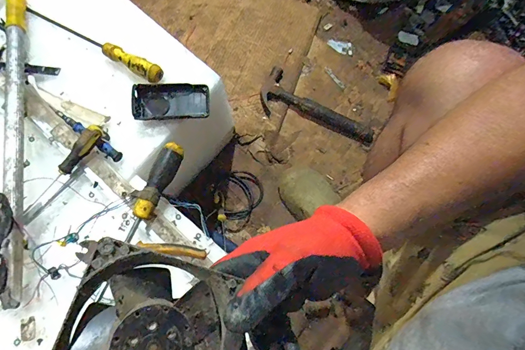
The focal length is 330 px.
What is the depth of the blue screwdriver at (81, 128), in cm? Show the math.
Opposite edges: (58, 111), (120, 161)
Real span parallel to the image plane ≈ 12.7 cm
Span in the image = √((120 − 58)² + (161 − 111)²) = 80 px
Distance = focal length × real span ÷ span in the image = 330 × 12.7 ÷ 80 = 52.4 cm
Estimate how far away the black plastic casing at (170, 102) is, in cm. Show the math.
Opposite edges: (131, 102), (209, 102)
Real span parallel to the image plane ≈ 12.6 cm
Span in the image = 209 − 131 = 78 px
Distance = focal length × real span ÷ span in the image = 330 × 12.6 ÷ 78 = 53.3 cm
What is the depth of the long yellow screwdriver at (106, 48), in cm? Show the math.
Opposite edges: (27, 5), (160, 81)
Real span parallel to the image plane ≈ 25.6 cm
Span in the image = √((160 − 27)² + (81 − 5)²) = 153 px
Distance = focal length × real span ÷ span in the image = 330 × 25.6 ÷ 153 = 55.2 cm
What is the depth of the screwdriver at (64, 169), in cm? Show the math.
Opposite edges: (101, 126), (25, 223)
Real span parallel to the image plane ≈ 18.2 cm
Span in the image = √((101 − 25)² + (223 − 126)²) = 123 px
Distance = focal length × real span ÷ span in the image = 330 × 18.2 ÷ 123 = 48.8 cm
